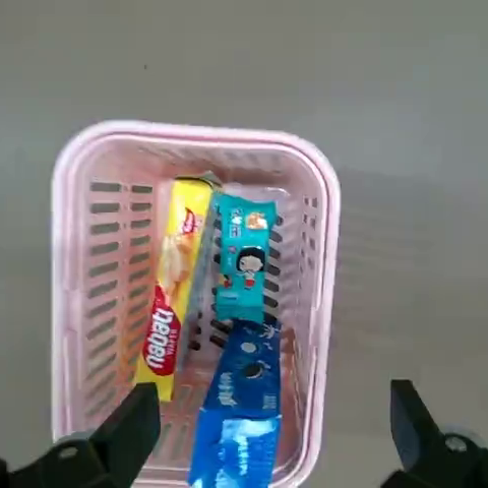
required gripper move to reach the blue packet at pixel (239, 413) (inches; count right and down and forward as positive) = [-1.3, 2.8, 4.0]
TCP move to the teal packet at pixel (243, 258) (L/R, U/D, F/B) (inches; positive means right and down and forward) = [-1.9, -0.5, 9.5]
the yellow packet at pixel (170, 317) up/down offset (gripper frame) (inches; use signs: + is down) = 1.1
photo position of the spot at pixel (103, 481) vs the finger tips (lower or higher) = lower
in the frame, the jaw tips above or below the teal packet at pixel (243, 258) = below
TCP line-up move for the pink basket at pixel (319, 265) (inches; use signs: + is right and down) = [0.9, -1.0]
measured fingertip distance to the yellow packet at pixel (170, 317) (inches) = 8.2
